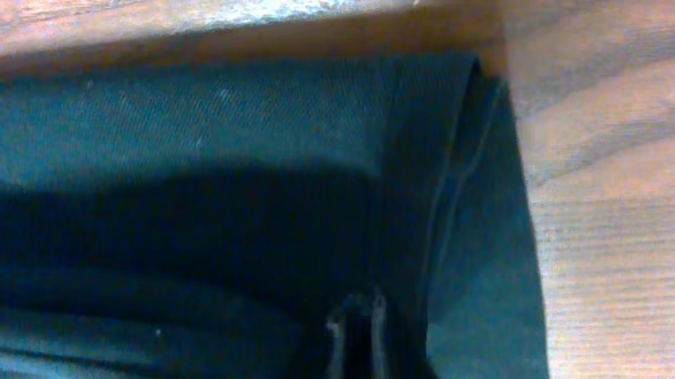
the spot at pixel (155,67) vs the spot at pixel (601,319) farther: the spot at pixel (601,319)
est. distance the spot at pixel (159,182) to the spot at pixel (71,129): 2.8 centimeters
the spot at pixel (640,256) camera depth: 12.8 centimeters
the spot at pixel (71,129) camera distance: 12.6 centimeters
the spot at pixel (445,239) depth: 12.6 centimeters
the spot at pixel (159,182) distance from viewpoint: 13.1 centimeters
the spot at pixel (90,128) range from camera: 12.4 centimeters
